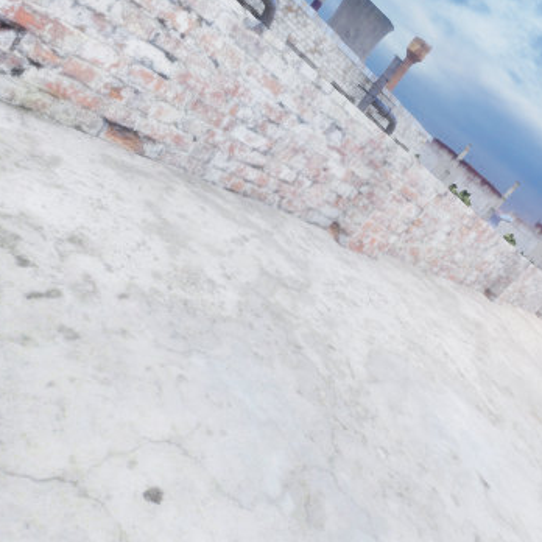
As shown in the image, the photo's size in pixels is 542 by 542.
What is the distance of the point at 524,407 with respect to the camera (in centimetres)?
335

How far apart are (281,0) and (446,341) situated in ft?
82.1

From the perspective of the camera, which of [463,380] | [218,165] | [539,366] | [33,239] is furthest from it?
[539,366]

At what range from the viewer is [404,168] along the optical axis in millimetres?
3354

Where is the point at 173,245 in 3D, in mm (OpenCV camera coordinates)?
(-345, -94, 1898)

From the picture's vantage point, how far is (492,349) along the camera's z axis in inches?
168

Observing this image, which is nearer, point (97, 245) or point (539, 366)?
point (97, 245)

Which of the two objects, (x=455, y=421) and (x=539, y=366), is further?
(x=539, y=366)

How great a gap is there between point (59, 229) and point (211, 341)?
1.75 feet

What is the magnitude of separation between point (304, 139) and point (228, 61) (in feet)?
2.40

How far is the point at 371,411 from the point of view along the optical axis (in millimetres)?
1822

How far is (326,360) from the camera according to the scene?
1.93m

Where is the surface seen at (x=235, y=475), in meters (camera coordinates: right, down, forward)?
(-0.07, 0.47, 1.15)

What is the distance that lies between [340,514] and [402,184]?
2.60 meters

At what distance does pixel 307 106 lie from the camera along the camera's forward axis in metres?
2.74

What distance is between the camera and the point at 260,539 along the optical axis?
3.44ft

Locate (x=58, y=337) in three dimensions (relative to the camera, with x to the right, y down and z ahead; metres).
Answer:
(-0.46, 0.15, 1.18)

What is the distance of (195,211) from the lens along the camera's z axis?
2309mm

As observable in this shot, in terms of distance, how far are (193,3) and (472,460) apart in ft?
7.27

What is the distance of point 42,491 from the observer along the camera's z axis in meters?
0.87

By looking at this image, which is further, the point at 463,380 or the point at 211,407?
the point at 463,380

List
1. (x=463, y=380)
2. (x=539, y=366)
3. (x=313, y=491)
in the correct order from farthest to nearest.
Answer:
(x=539, y=366)
(x=463, y=380)
(x=313, y=491)

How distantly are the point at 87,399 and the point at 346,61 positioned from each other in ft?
102
